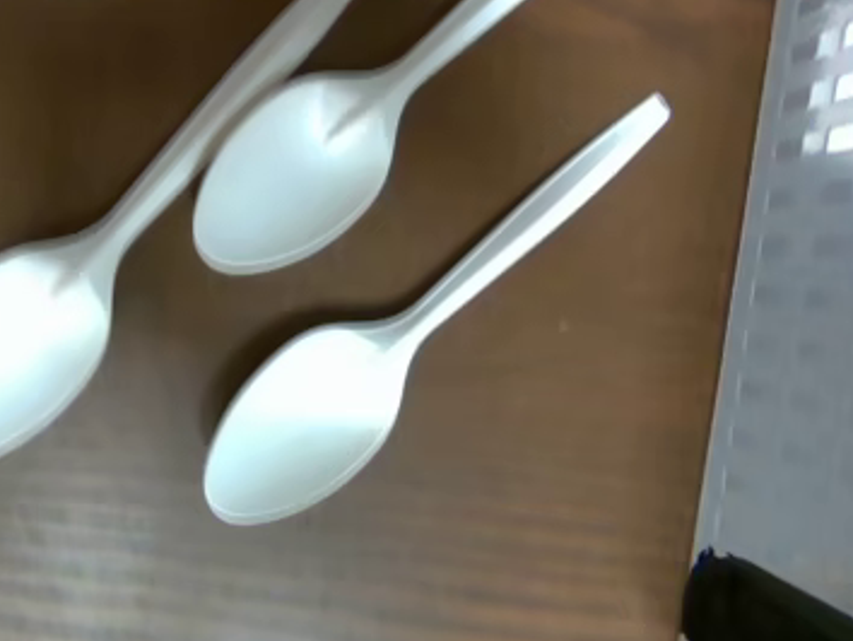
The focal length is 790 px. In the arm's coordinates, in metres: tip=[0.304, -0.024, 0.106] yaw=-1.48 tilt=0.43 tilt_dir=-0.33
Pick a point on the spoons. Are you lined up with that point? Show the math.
Spoons: pixel (304, 418)
Spot straight below the gripper: (232, 428)
Error right in the image: about 0.019 m
Error up in the image: about 0.001 m
Image right, in the arm's axes = (cos(yaw), sin(yaw)) = (cos(-1.48), sin(-1.48)) = (0.091, -0.996)
Image up, in the arm's axes = (-sin(yaw), cos(yaw)) = (0.996, 0.091)
Move = error right * image right + error up * image up = 0.019 * (0.091, -0.996) + 0.001 * (0.996, 0.091) = (0.003, -0.019) m
Target = tip + move = (0.304, -0.024) + (0.003, -0.019) = (0.307, -0.043) m
Distance to move = sqrt(0.003^2 + (-0.019)^2) = 0.019 m
Lined up (within 0.02 m)? 0.019 < 0.02, so yes
